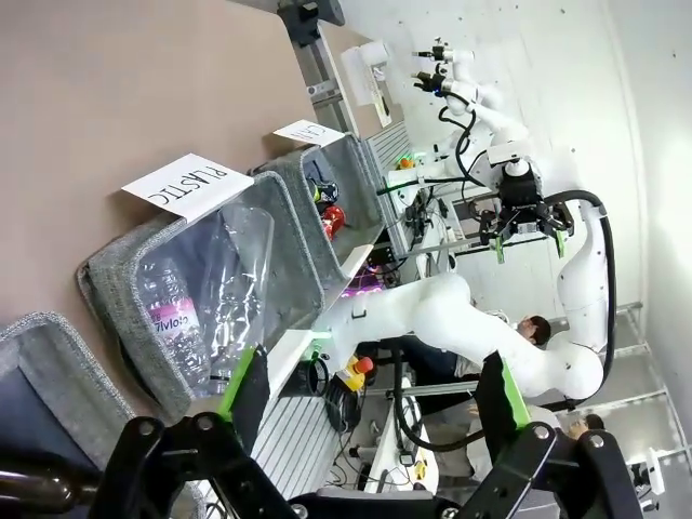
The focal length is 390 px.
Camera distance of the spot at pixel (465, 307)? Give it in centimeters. I'd say 74.1 cm.
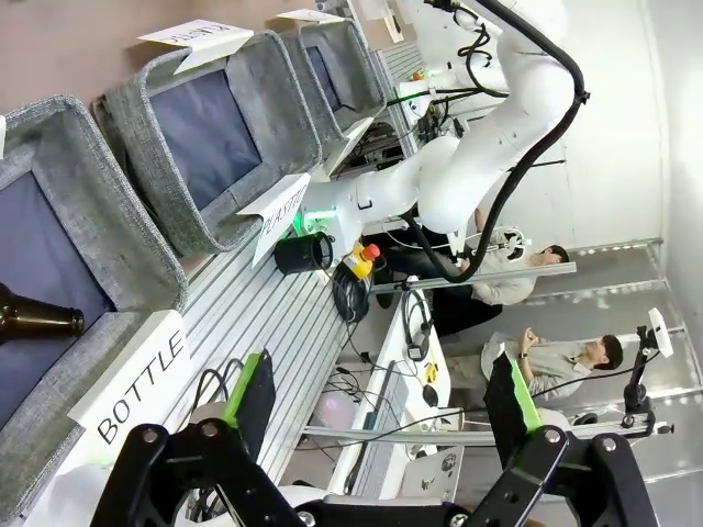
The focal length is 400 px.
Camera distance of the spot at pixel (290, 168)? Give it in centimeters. I'd say 59.7 cm.
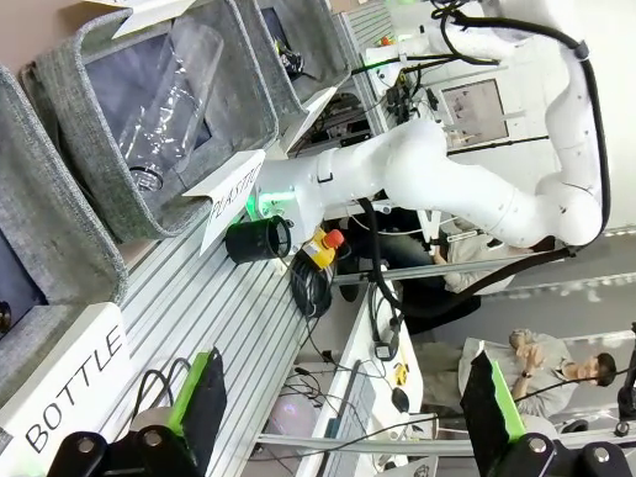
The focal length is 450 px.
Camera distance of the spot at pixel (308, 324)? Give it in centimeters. I'd say 102.1 cm.
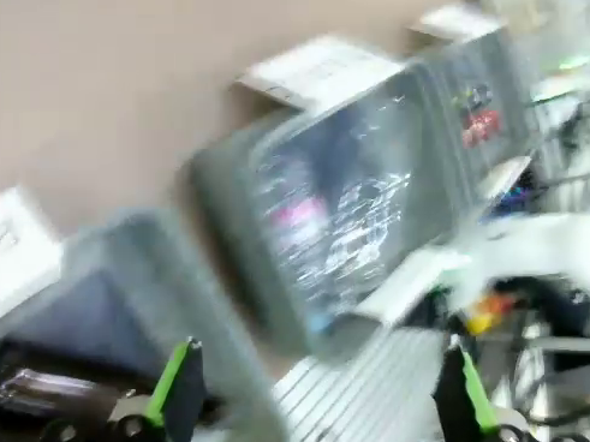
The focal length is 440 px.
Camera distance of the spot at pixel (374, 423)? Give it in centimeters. I'd say 67.2 cm.
